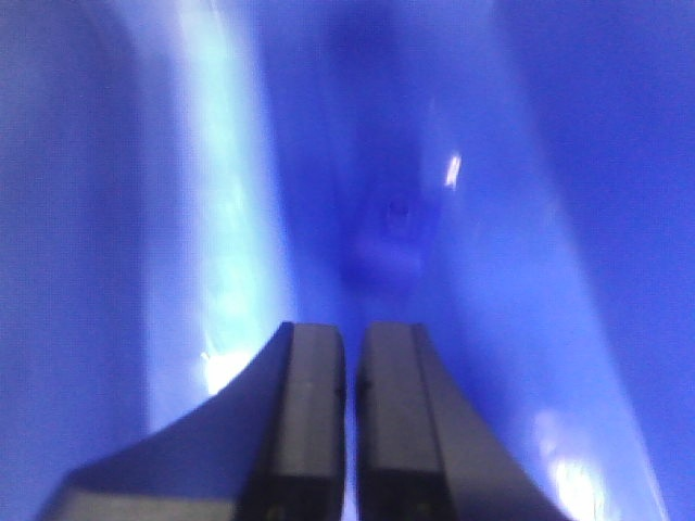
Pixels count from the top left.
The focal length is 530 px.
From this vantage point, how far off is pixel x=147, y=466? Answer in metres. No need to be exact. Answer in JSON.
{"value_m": 0.06}
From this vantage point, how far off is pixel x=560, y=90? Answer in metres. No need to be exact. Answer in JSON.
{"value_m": 0.36}
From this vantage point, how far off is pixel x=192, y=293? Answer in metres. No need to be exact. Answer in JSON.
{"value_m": 0.36}
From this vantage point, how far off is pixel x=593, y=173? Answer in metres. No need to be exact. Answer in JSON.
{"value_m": 0.34}
